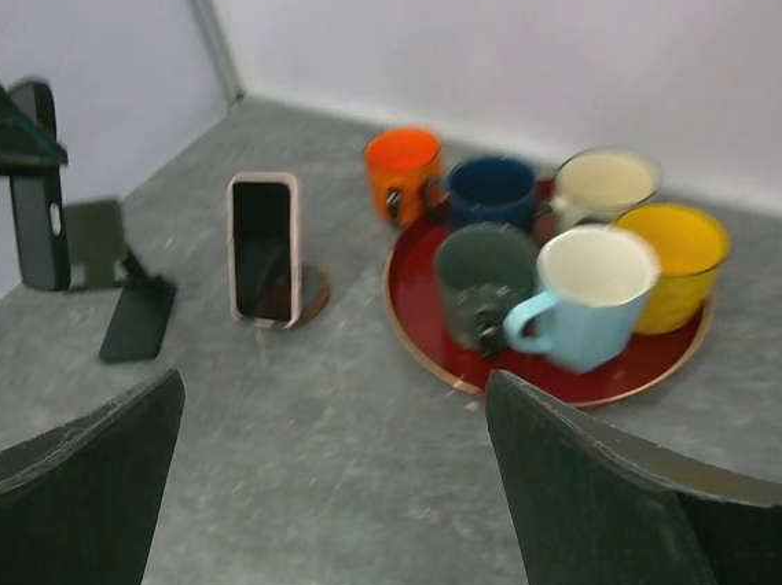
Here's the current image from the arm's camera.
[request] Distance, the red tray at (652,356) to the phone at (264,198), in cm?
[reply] 38.1 cm
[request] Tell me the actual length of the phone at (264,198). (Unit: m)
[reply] 0.155 m
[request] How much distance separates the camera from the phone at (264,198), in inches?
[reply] 20.7 in
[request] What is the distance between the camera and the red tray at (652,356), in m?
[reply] 0.462 m
